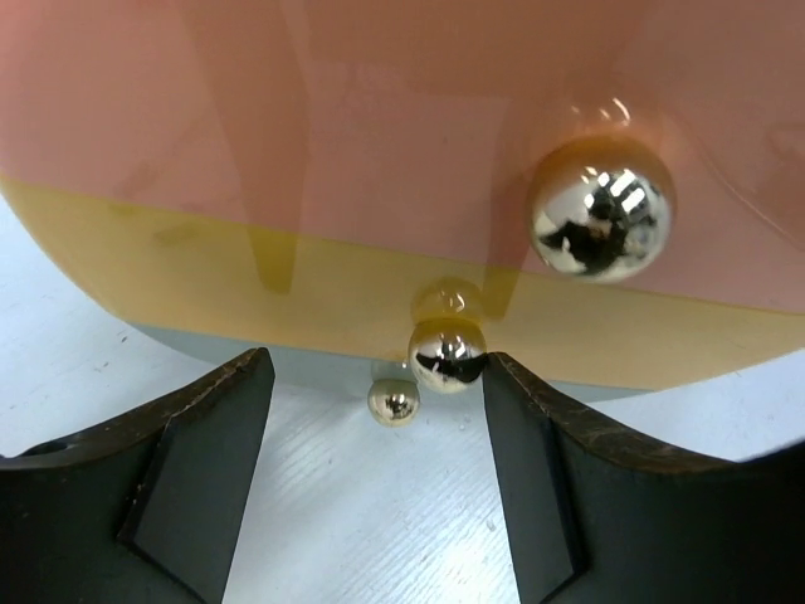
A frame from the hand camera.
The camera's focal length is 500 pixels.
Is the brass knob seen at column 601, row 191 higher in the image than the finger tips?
Yes.
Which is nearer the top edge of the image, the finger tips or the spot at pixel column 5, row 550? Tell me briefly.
The finger tips are nearer the top of the image than the spot at pixel column 5, row 550.
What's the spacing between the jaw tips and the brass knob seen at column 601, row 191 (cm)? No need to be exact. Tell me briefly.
9 cm, roughly.
